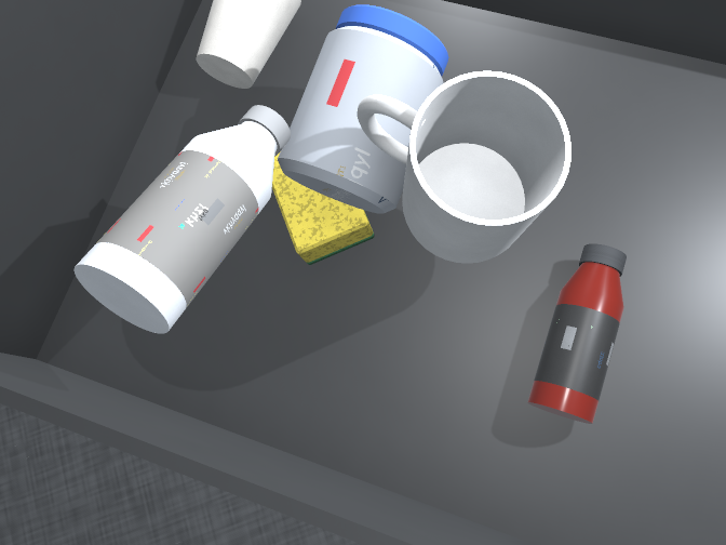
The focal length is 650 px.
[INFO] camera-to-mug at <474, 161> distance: 41.4 cm.
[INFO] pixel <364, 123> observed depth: 37.2 cm.
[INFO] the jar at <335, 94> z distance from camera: 39.9 cm.
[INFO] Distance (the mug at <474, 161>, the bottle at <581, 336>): 13.3 cm.
